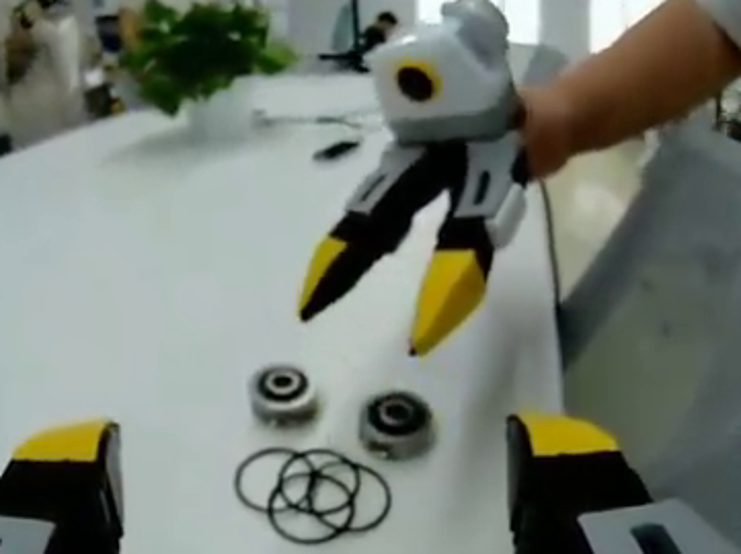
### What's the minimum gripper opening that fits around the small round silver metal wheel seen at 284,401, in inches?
It's about 1.6 inches across.

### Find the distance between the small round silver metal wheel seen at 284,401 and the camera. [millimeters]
Its depth is about 238 millimeters.

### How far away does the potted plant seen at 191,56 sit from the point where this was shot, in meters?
Depth: 0.761 meters.

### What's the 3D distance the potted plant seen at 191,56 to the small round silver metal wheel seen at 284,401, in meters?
Looks like 0.701 meters.

